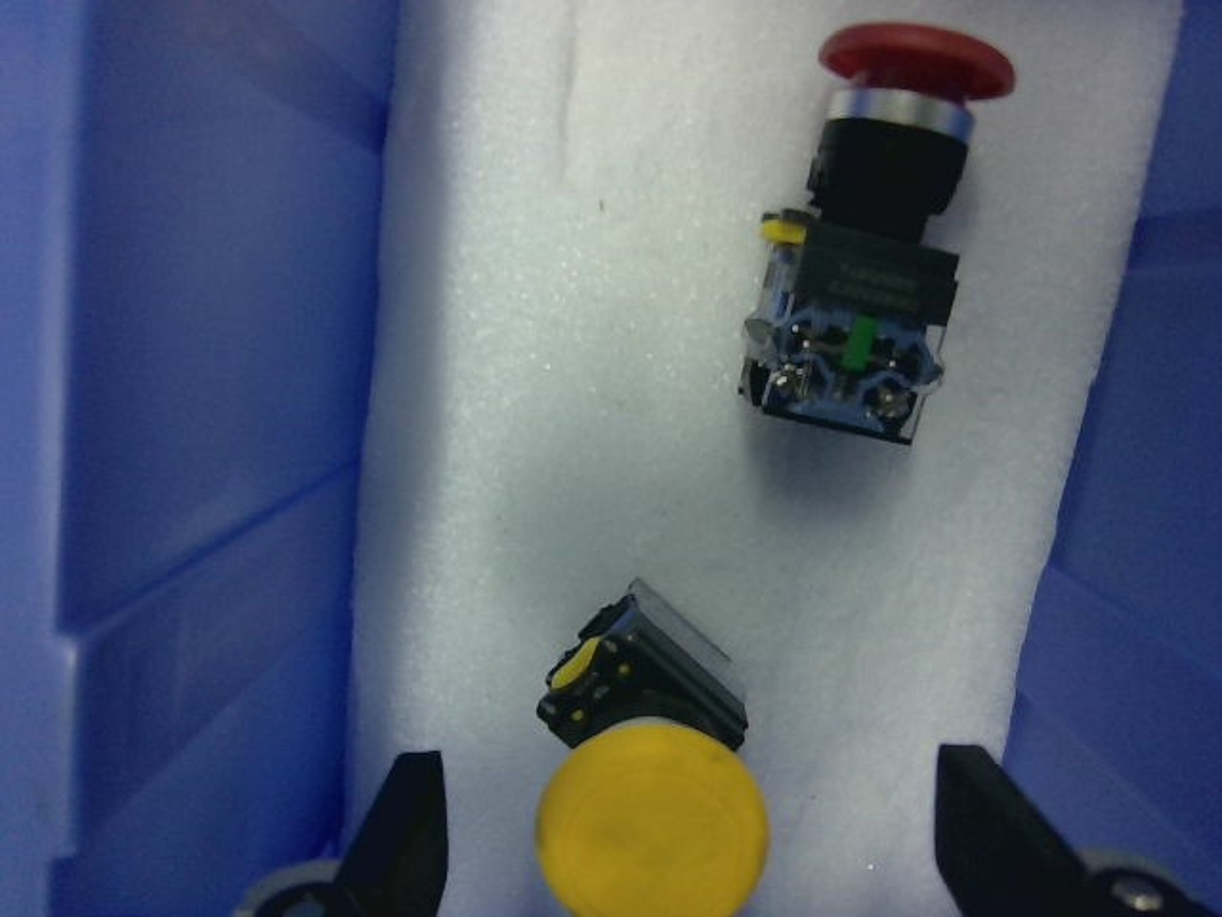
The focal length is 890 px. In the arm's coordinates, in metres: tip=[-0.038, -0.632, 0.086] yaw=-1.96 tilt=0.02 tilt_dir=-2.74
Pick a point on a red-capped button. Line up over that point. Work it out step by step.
Red-capped button: pixel (948, 65)
Spot straight below the gripper: (684, 779)
Offset right in the image ≈ 0.054 m
Offset up in the image ≈ 0.130 m
Image right, in the arm's axes = (cos(yaw), sin(yaw)) = (cos(-1.96), sin(-1.96)) = (-0.379, -0.925)
Image up, in the arm's axes = (-sin(yaw), cos(yaw)) = (0.925, -0.379)
Move = offset right * image right + offset up * image up = 0.054 * (-0.379, -0.925) + 0.130 * (0.925, -0.379) = (0.100, -0.099) m
New position = tip + move = (-0.038, -0.632) + (0.100, -0.099) = (0.062, -0.731) m
Distance to move = sqrt(0.100^2 + (-0.099)^2) = 0.141 m
Lined up before moving (within 0.02 m)? 0.141 >= 0.02, so no
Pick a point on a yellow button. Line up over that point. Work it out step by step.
Yellow button: pixel (652, 830)
Spot straight below the gripper: (684, 779)
Offset right in the image ≈ -0.006 m
Offset up in the image ≈ 0.000 m
Image right, in the arm's axes = (cos(yaw), sin(yaw)) = (cos(-1.96), sin(-1.96)) = (-0.379, -0.925)
Image up, in the arm's axes = (-sin(yaw), cos(yaw)) = (0.925, -0.379)
Move = offset right * image right + offset up * image up = -0.006 * (-0.379, -0.925) + 0.000 * (0.925, -0.379) = (0.002, 0.006) m
New position = tip + move = (-0.038, -0.632) + (0.002, 0.006) = (-0.036, -0.626) m
Distance to move = sqrt(0.002^2 + 0.006^2) = 0.006 m
Lined up before moving (within 0.02 m)? 0.006 < 0.02, so yes
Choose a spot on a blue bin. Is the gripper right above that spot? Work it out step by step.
Blue bin: pixel (193, 144)
Spot straight below the gripper: (684, 779)
Offset right in the image ≈ -0.071 m
Offset up in the image ≈ 0.106 m
Image right, in the arm's axes = (cos(yaw), sin(yaw)) = (cos(-1.96), sin(-1.96)) = (-0.379, -0.925)
Image up, in the arm's axes = (-sin(yaw), cos(yaw)) = (0.925, -0.379)
Move = offset right * image right + offset up * image up = -0.071 * (-0.379, -0.925) + 0.106 * (0.925, -0.379) = (0.125, 0.026) m
New position = tip + move = (-0.038, -0.632) + (0.125, 0.026) = (0.087, -0.606) m
Distance to move = sqrt(0.125^2 + 0.026^2) = 0.128 m
Lined up (within 0.02 m)? 0.128 >= 0.02, so no
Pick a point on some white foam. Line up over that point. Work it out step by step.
White foam: pixel (592, 153)
Spot straight below the gripper: (684, 779)
Offset right in the image ≈ -0.015 m
Offset up in the image ≈ 0.120 m
Image right, in the arm's axes = (cos(yaw), sin(yaw)) = (cos(-1.96), sin(-1.96)) = (-0.379, -0.925)
Image up, in the arm's axes = (-sin(yaw), cos(yaw)) = (0.925, -0.379)
Move = offset right * image right + offset up * image up = -0.015 * (-0.379, -0.925) + 0.120 * (0.925, -0.379) = (0.117, -0.032) m
New position = tip + move = (-0.038, -0.632) + (0.117, -0.032) = (0.079, -0.664) m
Distance to move = sqrt(0.117^2 + (-0.032)^2) = 0.121 m
Lined up before moving (within 0.02 m)? 0.121 >= 0.02, so no
